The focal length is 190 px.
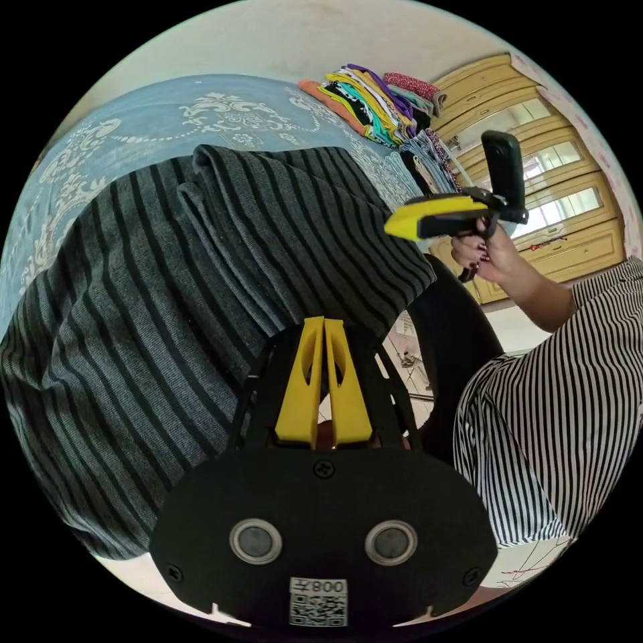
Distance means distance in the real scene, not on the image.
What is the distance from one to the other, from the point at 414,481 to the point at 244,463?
0.053m

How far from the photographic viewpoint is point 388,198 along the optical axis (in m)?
0.445

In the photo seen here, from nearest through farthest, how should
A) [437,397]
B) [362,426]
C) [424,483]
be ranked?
[424,483] < [362,426] < [437,397]

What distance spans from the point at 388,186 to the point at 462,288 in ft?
1.248

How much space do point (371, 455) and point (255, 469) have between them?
36mm

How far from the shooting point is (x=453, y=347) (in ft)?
1.236

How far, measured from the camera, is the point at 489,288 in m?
1.290

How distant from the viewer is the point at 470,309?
380 millimetres

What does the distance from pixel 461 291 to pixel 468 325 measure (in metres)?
0.094

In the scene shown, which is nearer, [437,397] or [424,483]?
[424,483]

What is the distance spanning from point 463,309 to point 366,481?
0.483m

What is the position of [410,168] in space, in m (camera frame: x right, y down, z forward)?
(0.329, -0.600, 0.513)

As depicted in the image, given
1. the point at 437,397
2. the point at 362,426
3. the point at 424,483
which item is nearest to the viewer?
the point at 424,483

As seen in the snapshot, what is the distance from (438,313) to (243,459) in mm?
496

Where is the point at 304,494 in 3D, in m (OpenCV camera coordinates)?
(-0.005, 0.047, 0.040)

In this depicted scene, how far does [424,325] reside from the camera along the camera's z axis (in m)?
0.465

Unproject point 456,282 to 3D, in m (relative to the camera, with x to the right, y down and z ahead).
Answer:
(0.347, -0.116, 0.413)

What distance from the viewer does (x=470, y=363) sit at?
13.15 inches

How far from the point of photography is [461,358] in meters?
0.353

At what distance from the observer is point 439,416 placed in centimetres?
33.4

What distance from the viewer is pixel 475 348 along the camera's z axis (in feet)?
1.123
